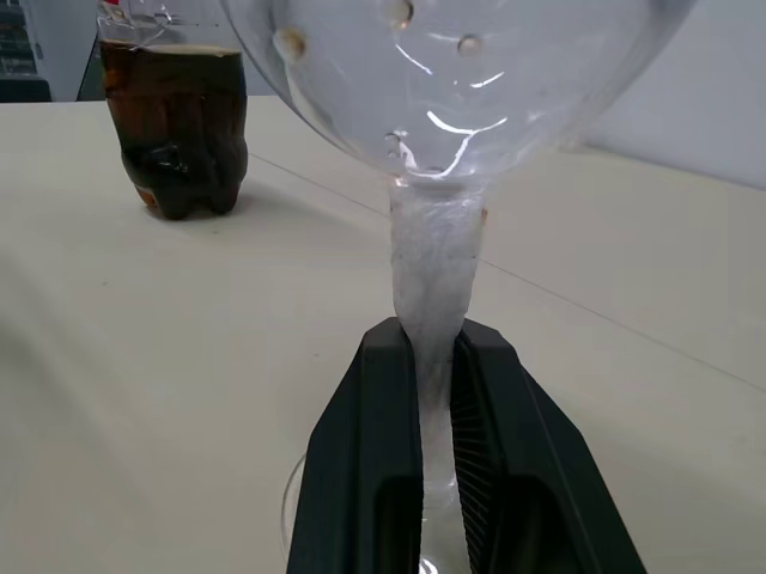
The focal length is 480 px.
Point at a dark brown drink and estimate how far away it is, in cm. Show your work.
Location: (176, 98)
Edges: (173, 44), (176, 218)
Size in the image = √((176 − 173)² + (218 − 44)²) = 174 px
Actual size ≈ 8.9 cm
Depth = focal length × actual size / size in the image = 480 × 8.9 / 174 = 24.6 cm
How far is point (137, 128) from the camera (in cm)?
23.8
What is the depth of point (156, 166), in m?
0.247
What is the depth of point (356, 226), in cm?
29.0
